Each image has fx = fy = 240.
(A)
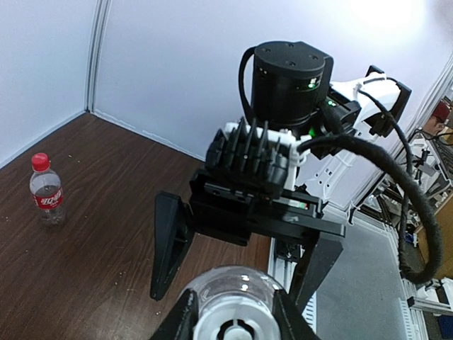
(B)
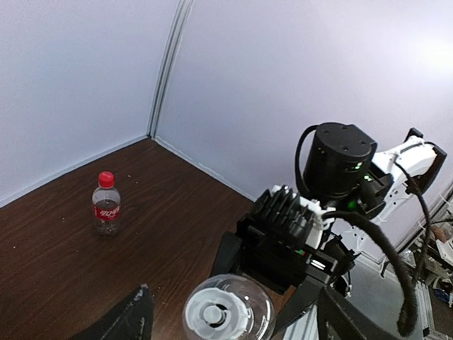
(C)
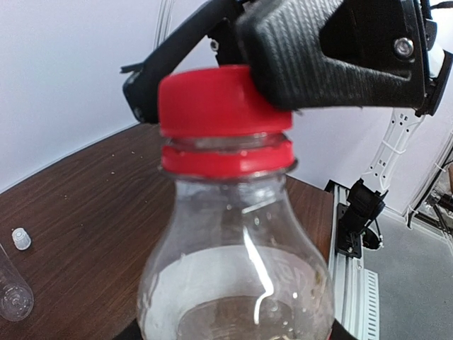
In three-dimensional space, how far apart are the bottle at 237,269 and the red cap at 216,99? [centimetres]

4.0

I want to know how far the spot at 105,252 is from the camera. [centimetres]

36.0

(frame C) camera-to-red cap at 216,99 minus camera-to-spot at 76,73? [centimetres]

-45.0

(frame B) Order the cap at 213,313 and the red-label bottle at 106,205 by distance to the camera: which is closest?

cap

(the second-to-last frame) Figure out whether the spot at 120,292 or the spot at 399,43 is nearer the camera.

spot at 120,292

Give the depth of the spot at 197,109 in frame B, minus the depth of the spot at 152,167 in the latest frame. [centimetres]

20.0

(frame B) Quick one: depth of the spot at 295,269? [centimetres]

17.9

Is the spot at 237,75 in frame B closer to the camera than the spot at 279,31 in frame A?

no

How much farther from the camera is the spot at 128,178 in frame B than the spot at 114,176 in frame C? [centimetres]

12.3

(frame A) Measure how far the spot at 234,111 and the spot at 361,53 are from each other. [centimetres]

40.0

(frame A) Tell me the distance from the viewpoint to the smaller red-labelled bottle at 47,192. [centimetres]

32.2

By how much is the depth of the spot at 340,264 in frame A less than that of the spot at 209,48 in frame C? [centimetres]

12.9

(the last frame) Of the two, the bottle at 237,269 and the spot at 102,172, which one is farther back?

spot at 102,172

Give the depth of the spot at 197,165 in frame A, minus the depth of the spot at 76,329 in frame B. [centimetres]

40.0

